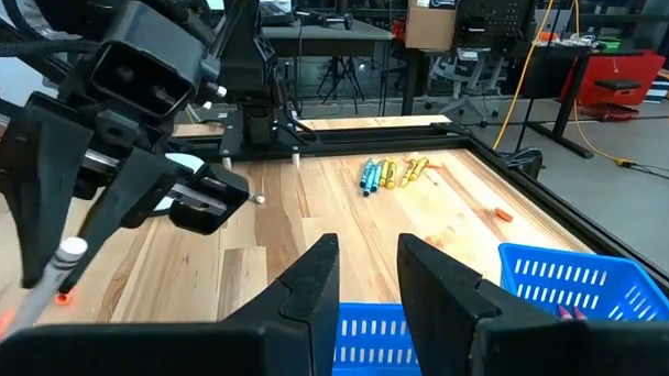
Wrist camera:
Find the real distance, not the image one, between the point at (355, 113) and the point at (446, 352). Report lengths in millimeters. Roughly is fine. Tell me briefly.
Around 3241 mm, point to point.

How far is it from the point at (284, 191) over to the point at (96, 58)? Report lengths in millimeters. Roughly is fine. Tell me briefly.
Best guess: 322 mm.

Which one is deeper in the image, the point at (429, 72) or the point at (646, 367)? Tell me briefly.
The point at (429, 72) is further.

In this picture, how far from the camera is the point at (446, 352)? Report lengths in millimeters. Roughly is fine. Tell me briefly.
I'd say 70 mm.

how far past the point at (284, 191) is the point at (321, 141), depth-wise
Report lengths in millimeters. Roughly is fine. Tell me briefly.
That's about 126 mm.

